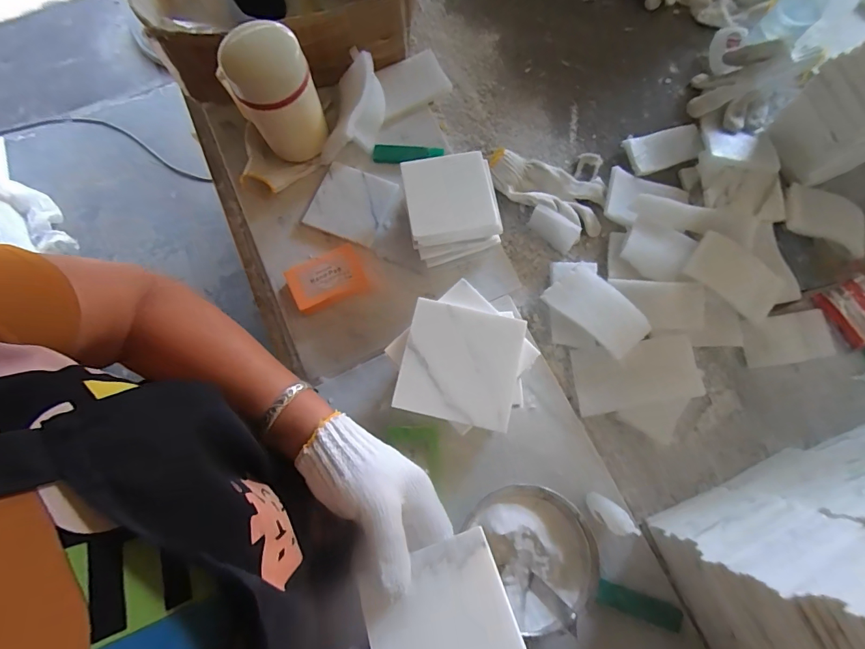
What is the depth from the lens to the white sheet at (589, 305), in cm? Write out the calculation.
Edge pixels: (551, 273), (639, 341)
True size across the line of sight ≈ 14.2 cm
Size in the image = sqrt((639 - 551)^2 + (341 - 273)^2) = 111 px
Focal length ≈ 420 px
Distance = focal length * true size / size in the image = 420 * 14.2 / 111 = 53.7 cm
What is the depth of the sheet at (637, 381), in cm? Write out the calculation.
Edge pixels: (574, 384), (696, 362)
True size across the line of sight ≈ 15.5 cm
Size in the image = sqrt((696 - 574)^2 + (384 - 362)^2) = 124 px
Distance = focal length * true size / size in the image = 420 * 15.5 / 124 = 52.5 cm
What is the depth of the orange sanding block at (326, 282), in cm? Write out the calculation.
Edge pixels: (290, 293), (362, 262)
True size across the line of sight ≈ 10.1 cm
Size in the image = sqrt((362 - 290)^2 + (293 - 262)^2) = 78 px
Distance = focal length * true size / size in the image = 420 * 10.1 / 78 = 54.4 cm
